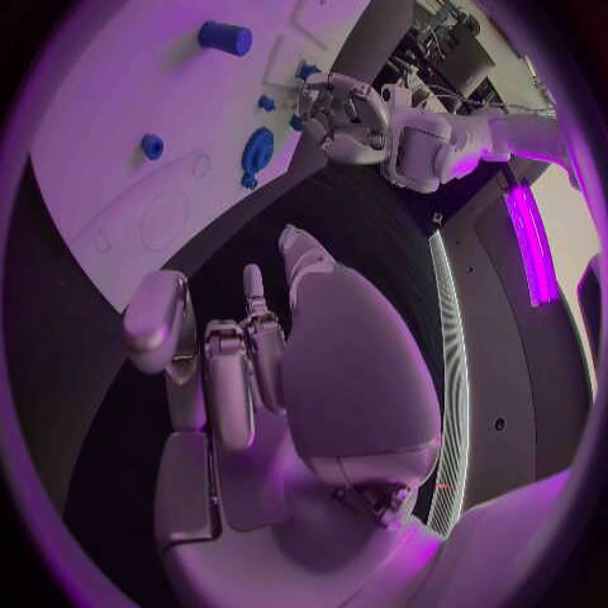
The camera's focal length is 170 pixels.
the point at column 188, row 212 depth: 0.168 m.
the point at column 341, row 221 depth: 1.152 m.
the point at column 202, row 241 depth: 0.244 m.
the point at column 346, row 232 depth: 1.124 m.
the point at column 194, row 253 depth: 0.244 m.
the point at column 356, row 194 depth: 1.449 m.
